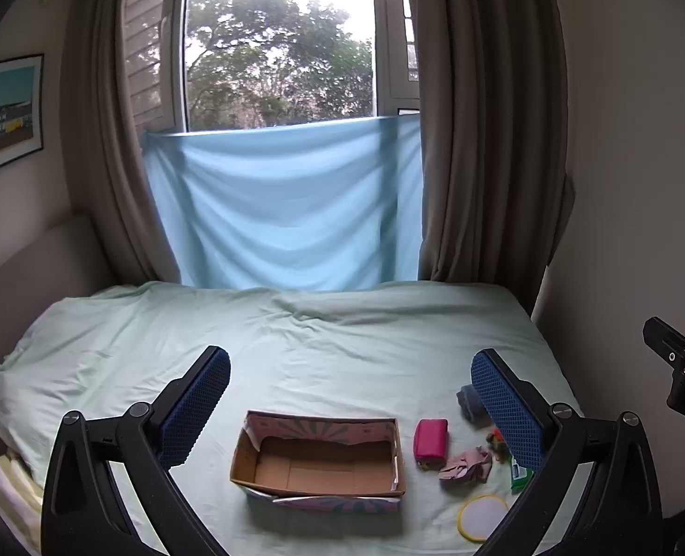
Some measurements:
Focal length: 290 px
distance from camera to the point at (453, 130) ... 75.4 centimeters
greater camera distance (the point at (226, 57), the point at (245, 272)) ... The point at (245, 272)
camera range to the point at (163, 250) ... 115.2 centimeters
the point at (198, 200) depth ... 114.1 centimeters
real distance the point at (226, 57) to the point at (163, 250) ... 90.7 centimeters
